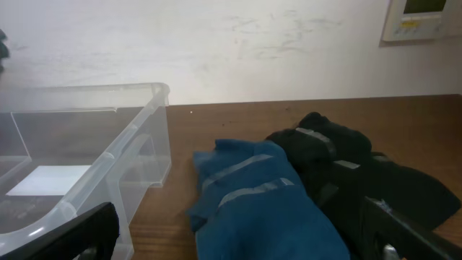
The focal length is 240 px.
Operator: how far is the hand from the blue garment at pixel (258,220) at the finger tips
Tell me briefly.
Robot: About 11.7 centimetres.
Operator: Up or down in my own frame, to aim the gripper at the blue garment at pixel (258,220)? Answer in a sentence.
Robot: It's down.
